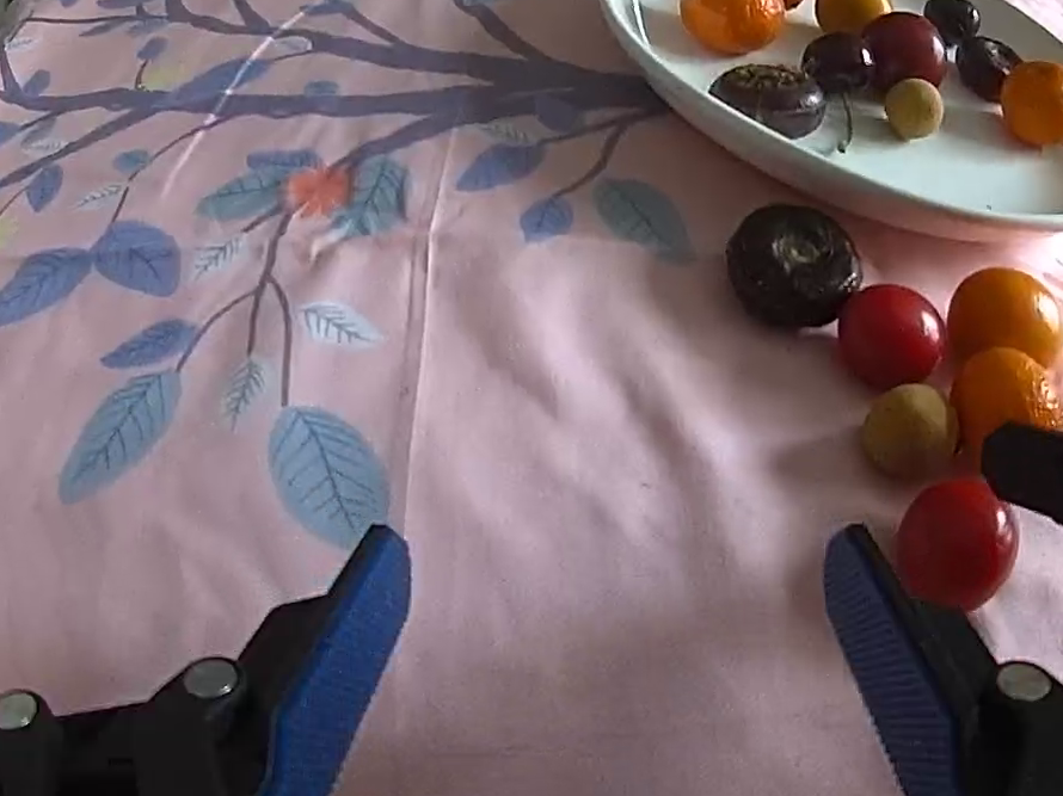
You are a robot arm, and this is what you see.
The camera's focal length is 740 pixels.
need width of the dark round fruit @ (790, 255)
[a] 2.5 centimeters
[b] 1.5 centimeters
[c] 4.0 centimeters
[c] 4.0 centimeters

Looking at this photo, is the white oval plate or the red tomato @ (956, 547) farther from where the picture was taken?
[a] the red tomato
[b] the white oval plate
[b] the white oval plate

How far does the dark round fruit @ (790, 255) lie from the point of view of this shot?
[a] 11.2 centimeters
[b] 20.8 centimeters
[b] 20.8 centimeters

